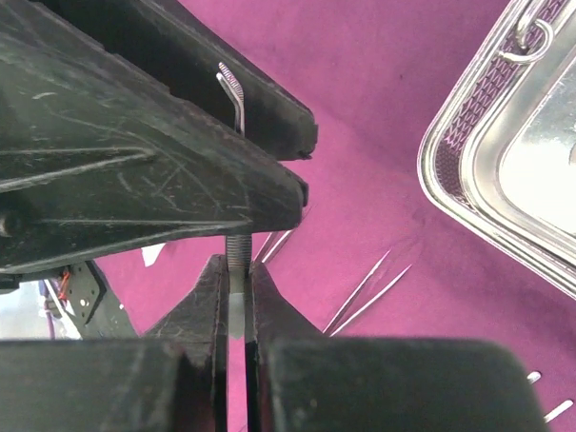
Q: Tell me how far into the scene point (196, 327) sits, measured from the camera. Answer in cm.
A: 8.2 centimetres.
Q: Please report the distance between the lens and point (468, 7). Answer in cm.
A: 24.4 centimetres.
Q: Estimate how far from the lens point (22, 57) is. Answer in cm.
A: 6.7 centimetres.
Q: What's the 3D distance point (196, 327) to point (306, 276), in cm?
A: 22.9 centimetres.
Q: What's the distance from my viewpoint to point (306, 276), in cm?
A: 30.8 centimetres.
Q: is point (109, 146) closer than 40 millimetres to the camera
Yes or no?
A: No.
